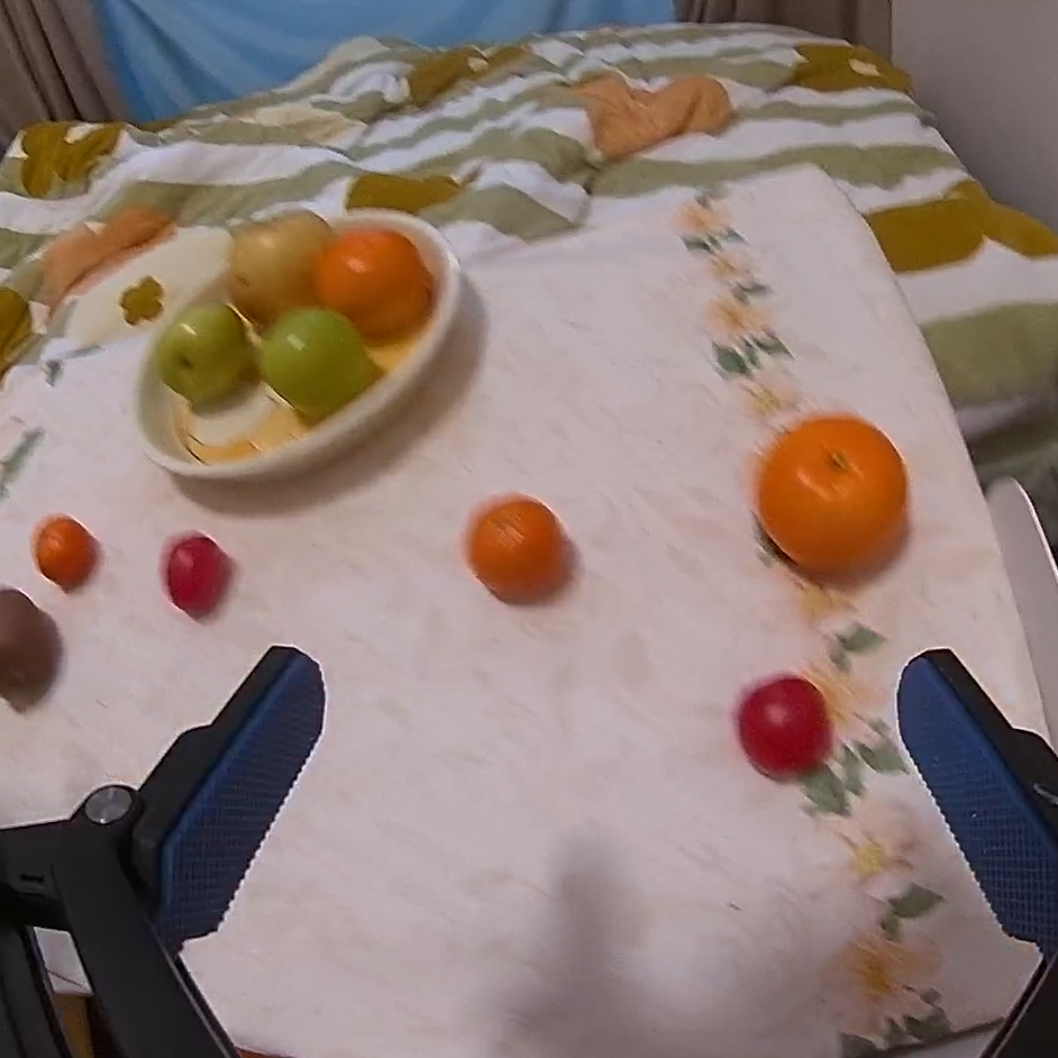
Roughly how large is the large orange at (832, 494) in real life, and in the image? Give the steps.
True size ≈ 5.7 cm
Opposite edges: (832, 416), (832, 574)
Size in pixels = 574 − 416 = 158 px
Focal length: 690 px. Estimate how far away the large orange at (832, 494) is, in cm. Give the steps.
Distance = focal length × true size ÷ size in pixels = 690 × 5.7 ÷ 158 = 24.9 cm
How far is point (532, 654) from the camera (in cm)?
24.8
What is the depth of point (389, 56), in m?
1.082
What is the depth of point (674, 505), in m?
0.280
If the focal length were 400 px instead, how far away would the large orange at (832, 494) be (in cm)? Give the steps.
Distance = focal length × true size ÷ size in pixels = 400 × 5.7 ÷ 158 = 14.4 cm
